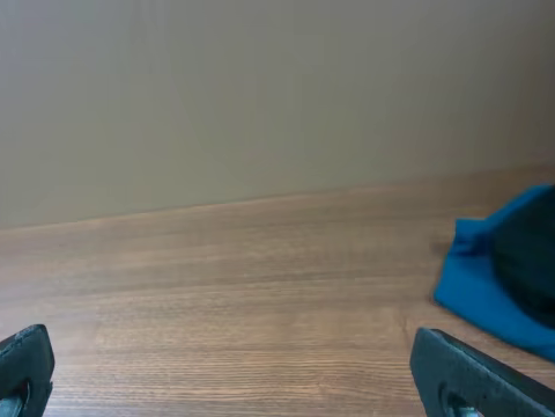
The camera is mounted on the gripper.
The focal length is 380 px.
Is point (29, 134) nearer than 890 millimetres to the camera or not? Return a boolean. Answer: True
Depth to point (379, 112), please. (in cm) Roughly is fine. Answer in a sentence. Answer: The range from the camera to point (379, 112) is 56 centimetres.
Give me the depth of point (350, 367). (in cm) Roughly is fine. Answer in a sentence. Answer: In camera coordinates, point (350, 367) has a depth of 31 centimetres.
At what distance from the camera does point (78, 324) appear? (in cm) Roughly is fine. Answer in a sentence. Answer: Point (78, 324) sits 40 centimetres from the camera.
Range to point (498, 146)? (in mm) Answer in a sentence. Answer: The distance between the lens and point (498, 146) is 579 millimetres.
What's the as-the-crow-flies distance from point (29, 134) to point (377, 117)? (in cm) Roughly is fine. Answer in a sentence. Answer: The Euclidean distance from point (29, 134) to point (377, 117) measures 56 centimetres.
